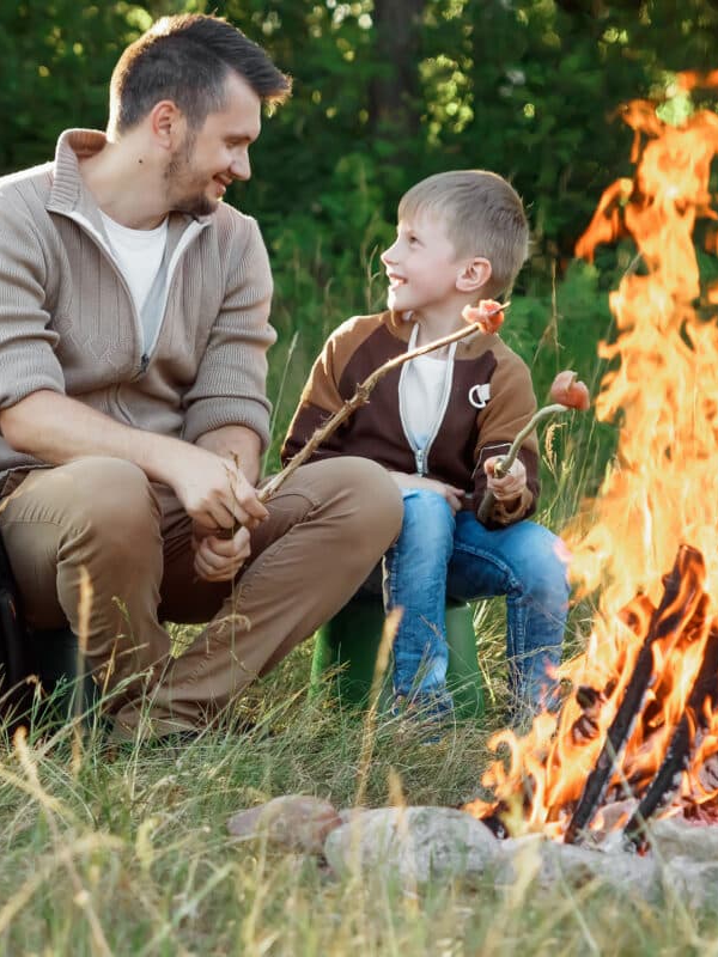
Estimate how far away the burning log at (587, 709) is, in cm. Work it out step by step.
Edges: (589, 686), (586, 739)
Actual span: about 9.3 cm
Span in the image = sqrt((589 - 586)^2 + (739 - 686)^2) = 53 px
Focal length: about 1720 px
Depth = focal length * actual span / span in the image = 1720 * 9.3 / 53 = 301.8 cm
